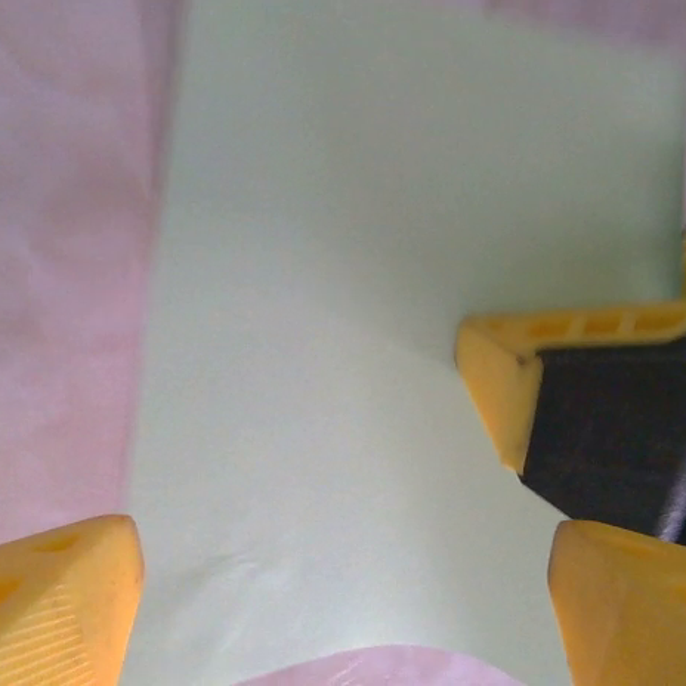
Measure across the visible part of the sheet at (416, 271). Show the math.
Real size ≈ 22.1 cm
Opposite edges: (377, 643), (444, 10)
Apparent size = √((444 - 377)² + (643 - 10)²) = 637 px
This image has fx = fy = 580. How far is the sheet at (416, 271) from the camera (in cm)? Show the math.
Depth = focal length · real size / apparent size = 580 · 22.1 / 637 = 20.1 cm
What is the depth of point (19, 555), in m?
0.076
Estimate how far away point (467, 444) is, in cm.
22.5
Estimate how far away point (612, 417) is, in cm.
11.8
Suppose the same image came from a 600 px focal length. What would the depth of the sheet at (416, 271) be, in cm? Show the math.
Depth = focal length · real size / apparent size = 600 · 22.1 / 637 = 20.8 cm
